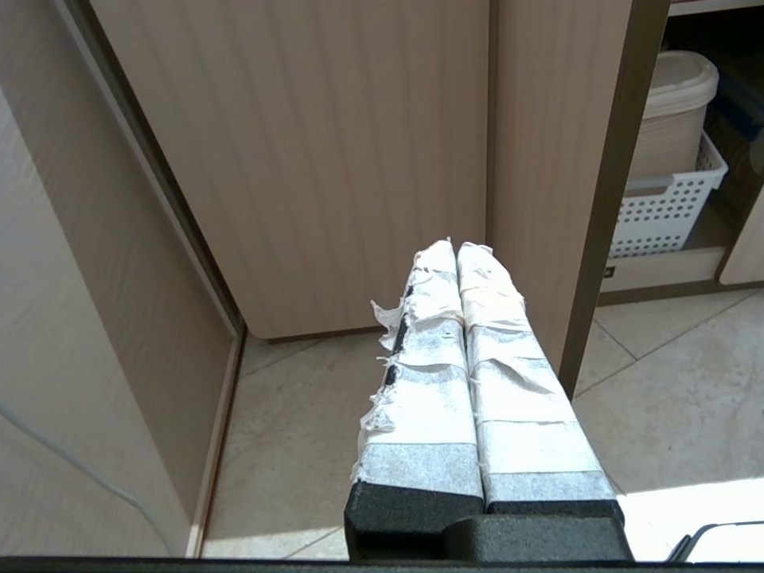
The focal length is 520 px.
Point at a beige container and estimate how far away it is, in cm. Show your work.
Position in the image: (685, 76)
Edge pixels: (661, 176), (692, 52)
Apparent size = √((692 − 661)² + (176 − 52)²) = 128 px
True size ≈ 18.9 cm
Depth = focal length × true size ÷ apparent size = 520 × 18.9 ÷ 128 = 76.8 cm
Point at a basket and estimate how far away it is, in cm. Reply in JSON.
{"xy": [656, 217], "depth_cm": 85.1}
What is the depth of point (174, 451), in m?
0.702
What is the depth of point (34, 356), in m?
0.458
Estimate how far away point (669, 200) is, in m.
0.825
